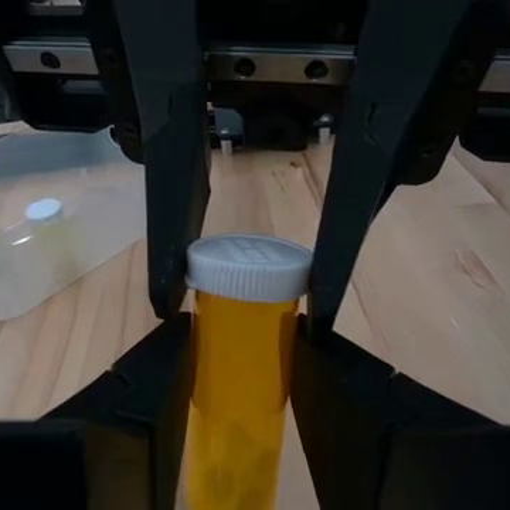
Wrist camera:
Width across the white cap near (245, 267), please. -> Maybe 0.9 inches.
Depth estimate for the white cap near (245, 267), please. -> Approximately 3.4 inches.
